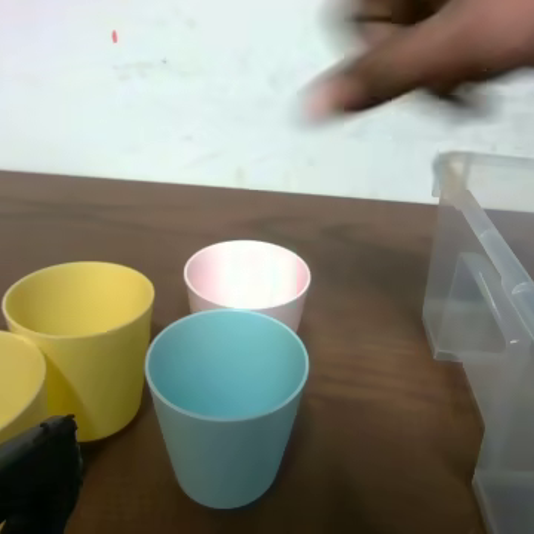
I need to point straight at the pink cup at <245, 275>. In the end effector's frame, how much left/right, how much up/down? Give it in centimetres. 4.2 cm to the left, 9.4 cm down.
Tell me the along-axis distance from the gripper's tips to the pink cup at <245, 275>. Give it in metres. About 0.257 m.
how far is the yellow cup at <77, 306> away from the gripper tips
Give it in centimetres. About 25.6 cm.
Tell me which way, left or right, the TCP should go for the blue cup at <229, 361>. Left.
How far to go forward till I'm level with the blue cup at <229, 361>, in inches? About 6.1 in.
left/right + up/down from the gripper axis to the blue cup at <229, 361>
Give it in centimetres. 4.1 cm to the left, 9.7 cm down.
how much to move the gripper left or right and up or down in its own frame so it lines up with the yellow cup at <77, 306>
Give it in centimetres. 14.3 cm to the left, 8.5 cm down.
